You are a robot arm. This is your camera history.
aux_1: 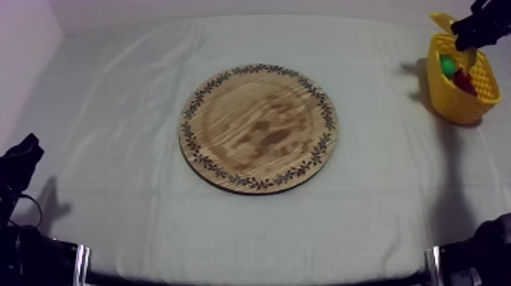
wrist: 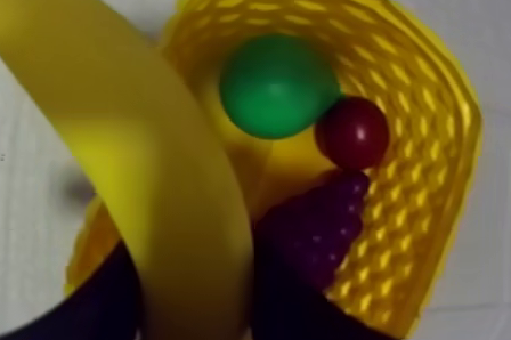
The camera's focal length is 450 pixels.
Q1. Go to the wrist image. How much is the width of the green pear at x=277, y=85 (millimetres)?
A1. 66 mm

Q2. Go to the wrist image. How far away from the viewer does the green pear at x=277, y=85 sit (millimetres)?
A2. 239 mm

